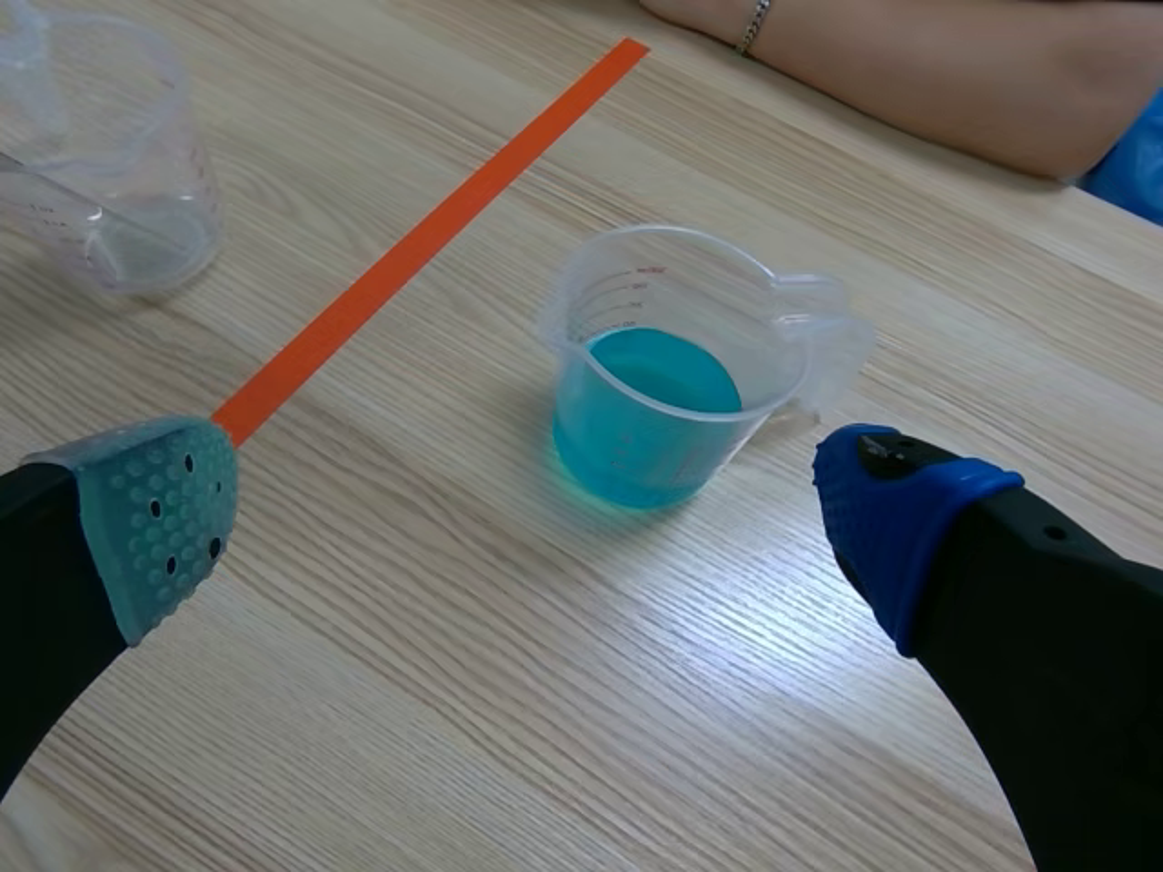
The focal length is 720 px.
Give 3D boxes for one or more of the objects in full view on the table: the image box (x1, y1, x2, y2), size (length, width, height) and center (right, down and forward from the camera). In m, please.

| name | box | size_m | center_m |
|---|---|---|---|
| clear plastic measuring cup | [540, 227, 874, 507] | [0.181, 0.089, 0.088] | [0.072, -0.026, 0.301] |

